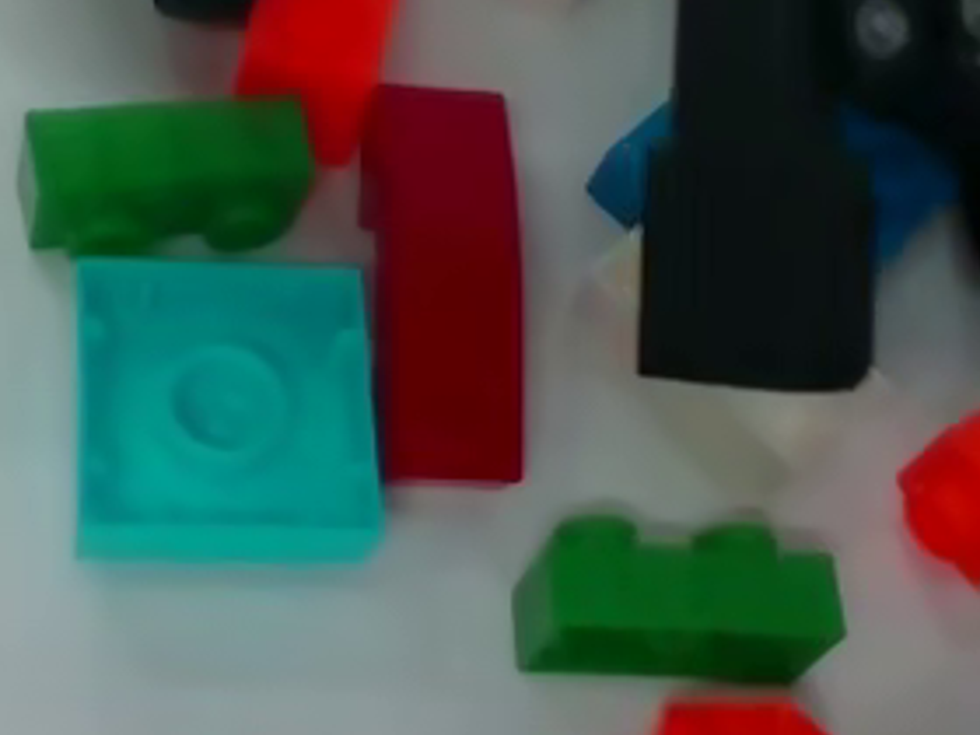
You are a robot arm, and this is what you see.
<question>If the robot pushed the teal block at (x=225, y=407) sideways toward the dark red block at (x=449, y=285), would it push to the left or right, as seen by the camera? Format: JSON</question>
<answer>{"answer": "right"}</answer>
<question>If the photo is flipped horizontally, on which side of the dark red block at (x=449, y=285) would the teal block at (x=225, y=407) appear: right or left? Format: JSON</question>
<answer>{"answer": "right"}</answer>
